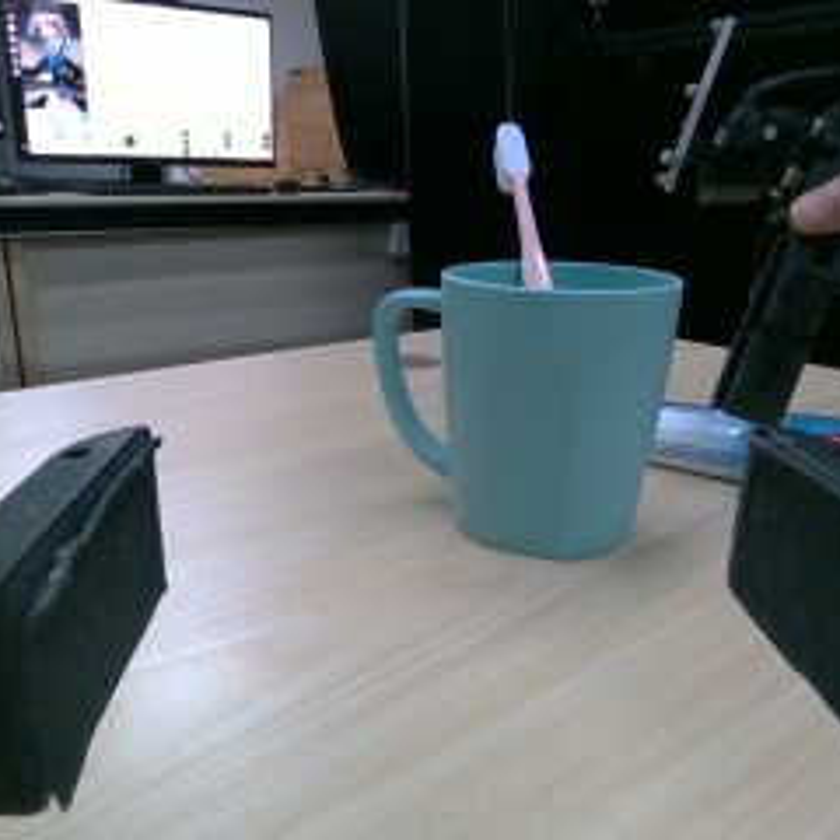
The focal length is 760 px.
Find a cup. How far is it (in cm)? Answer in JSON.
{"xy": [558, 404], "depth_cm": 25.7}
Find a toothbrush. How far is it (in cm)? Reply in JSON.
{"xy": [523, 201], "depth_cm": 32.3}
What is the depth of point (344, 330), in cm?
187.4
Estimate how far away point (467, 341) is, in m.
0.27
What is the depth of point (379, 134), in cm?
172.4
